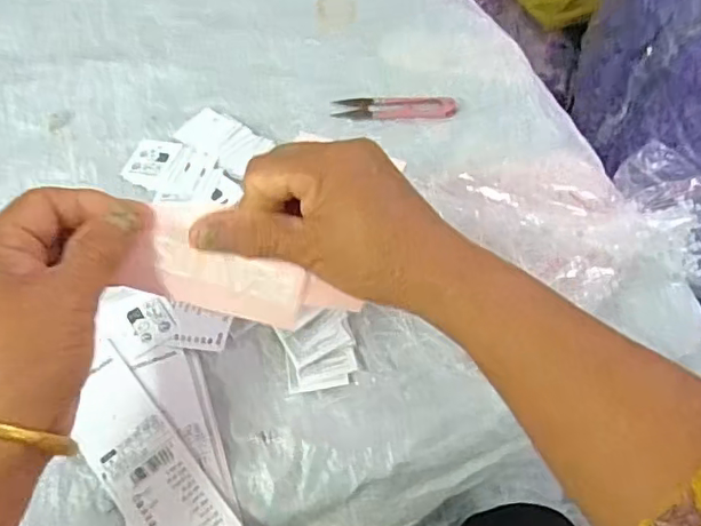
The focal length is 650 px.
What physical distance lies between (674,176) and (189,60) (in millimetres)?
423

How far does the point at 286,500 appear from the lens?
1.264ft

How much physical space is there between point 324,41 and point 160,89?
0.157 m

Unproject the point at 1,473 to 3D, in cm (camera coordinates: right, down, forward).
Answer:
(-13.8, 8.3, 25.9)

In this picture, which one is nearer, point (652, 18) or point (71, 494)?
point (71, 494)

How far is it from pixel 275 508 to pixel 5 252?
8.21 inches

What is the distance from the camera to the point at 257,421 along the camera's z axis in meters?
0.407

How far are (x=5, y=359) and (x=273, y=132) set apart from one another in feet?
1.057

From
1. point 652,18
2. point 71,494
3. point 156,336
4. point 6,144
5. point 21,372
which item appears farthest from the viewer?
point 652,18

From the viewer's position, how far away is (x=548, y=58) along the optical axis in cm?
109.1

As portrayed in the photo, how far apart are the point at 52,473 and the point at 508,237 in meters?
0.323

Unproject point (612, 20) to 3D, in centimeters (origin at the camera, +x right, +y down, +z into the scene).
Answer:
(37.2, -34.5, 90.9)

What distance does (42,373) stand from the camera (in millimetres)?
272

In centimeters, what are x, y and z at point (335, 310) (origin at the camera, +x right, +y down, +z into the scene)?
(-1.0, 3.1, 43.1)

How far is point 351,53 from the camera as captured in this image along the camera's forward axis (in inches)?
23.37

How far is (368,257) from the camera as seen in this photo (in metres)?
0.295

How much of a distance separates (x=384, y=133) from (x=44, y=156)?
27.9 cm

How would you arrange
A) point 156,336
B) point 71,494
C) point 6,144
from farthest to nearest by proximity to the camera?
point 6,144
point 156,336
point 71,494

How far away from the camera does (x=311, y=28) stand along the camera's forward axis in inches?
24.11

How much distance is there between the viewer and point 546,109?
54.6 centimetres

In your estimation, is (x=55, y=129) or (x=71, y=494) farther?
(x=55, y=129)

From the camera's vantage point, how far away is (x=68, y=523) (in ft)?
1.231

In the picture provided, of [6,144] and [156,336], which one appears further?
[6,144]
